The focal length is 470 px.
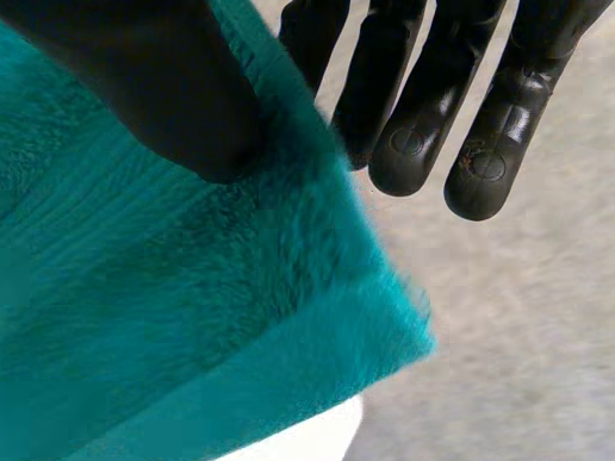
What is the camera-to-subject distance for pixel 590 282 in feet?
2.155

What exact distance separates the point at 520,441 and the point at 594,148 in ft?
1.547

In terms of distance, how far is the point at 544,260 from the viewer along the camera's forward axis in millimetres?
675

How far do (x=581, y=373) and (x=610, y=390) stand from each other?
1.79 inches

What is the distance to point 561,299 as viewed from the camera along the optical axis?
26.66 inches

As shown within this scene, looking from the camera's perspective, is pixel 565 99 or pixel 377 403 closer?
pixel 565 99

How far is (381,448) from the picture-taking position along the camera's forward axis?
33.46 inches

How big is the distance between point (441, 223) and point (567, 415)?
35.1 cm

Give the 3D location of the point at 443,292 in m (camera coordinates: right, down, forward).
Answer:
(0.218, 0.098, 0.745)

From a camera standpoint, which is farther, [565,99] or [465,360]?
[465,360]

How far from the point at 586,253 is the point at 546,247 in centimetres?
5.4

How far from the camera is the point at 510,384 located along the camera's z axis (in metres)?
0.734

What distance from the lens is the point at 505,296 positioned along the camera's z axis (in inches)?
27.87

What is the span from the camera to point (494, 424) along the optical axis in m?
0.758

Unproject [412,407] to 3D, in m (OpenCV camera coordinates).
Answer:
(0.181, 0.303, 0.809)

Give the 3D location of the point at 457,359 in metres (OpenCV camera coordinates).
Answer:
(0.243, 0.208, 0.759)

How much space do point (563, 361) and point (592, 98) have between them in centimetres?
38.7

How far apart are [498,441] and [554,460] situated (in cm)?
8.5

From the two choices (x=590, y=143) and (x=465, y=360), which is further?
(x=465, y=360)

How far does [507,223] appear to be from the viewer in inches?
26.94

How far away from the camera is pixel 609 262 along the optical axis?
25.27 inches
